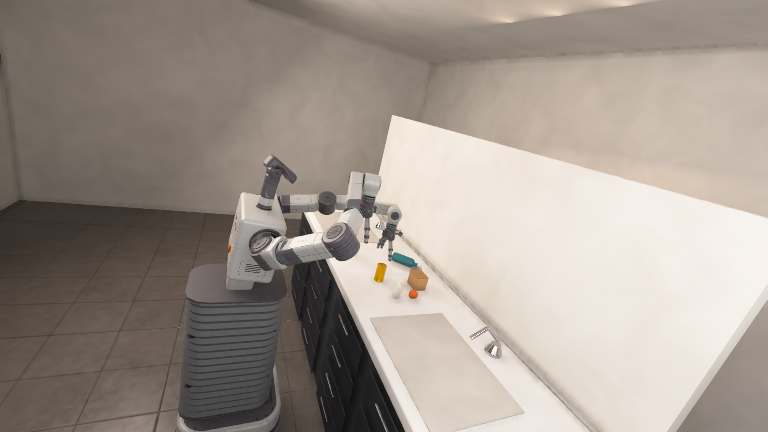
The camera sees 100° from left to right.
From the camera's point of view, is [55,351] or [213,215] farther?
[213,215]

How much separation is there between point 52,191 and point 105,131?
90.2cm

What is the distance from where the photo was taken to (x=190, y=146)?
398.3 centimetres

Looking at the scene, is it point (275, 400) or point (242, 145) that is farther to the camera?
point (242, 145)

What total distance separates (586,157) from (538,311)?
1.706 m

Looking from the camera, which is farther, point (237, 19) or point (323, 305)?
point (237, 19)

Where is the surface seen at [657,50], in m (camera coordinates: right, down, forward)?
(1.856, -1.123, 2.213)

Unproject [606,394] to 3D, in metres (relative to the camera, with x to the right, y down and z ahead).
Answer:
(0.819, 0.657, 1.201)

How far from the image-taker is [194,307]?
1.353 meters

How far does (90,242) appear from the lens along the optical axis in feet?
10.246

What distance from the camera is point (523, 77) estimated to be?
3242 mm

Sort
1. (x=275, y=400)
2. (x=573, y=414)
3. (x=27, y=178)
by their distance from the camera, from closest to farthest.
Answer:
(x=573, y=414) → (x=275, y=400) → (x=27, y=178)

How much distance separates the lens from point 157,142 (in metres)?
3.840

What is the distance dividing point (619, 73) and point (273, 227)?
2701 millimetres

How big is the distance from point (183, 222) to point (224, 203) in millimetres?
579

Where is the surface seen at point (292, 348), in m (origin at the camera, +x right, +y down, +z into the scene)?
(-0.686, 0.994, 2.446)

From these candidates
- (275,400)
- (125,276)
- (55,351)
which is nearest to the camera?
(275,400)

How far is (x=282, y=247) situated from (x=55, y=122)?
157.46 inches

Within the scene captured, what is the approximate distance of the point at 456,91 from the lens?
4216mm

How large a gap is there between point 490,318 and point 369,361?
2.316 feet

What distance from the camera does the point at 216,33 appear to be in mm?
3667

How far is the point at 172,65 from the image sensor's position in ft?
11.894

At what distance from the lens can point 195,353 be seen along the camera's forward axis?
4.668 ft
